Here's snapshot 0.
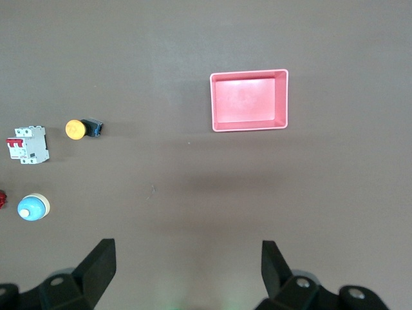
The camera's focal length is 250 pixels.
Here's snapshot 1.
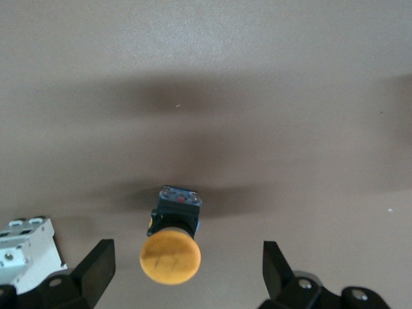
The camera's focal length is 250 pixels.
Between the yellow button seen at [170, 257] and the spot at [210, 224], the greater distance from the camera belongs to the spot at [210, 224].
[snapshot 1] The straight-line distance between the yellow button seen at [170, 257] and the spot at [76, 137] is 12.5 centimetres.
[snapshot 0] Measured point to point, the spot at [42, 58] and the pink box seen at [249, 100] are 45.6 centimetres apart.
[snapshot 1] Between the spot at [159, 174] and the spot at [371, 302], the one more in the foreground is the spot at [371, 302].
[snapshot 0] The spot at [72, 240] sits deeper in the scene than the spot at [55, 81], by 8.3 centimetres.
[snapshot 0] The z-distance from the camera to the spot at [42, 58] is 53.1 centimetres.
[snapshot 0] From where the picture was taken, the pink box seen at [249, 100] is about 53.6 centimetres away.
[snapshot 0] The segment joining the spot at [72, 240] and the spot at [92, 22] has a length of 51.0 centimetres.
